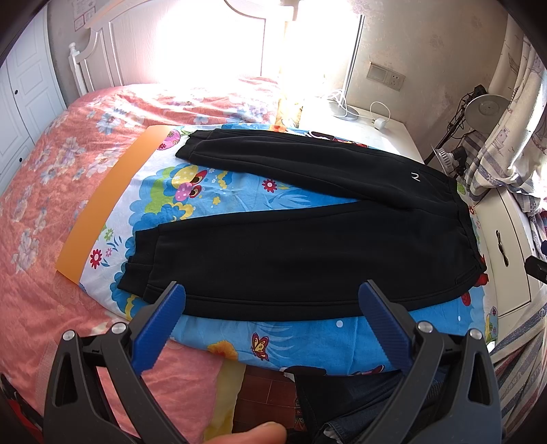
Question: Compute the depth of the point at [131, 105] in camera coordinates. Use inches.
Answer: 26.4 inches or so.

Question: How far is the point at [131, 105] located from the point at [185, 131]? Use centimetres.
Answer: Just about 45.6 centimetres.

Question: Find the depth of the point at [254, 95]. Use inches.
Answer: Approximately 26.5 inches.

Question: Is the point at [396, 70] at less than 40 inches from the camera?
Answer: Yes.

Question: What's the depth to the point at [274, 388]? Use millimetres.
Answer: Around 615 millimetres.

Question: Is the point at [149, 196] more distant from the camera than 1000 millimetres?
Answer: No.

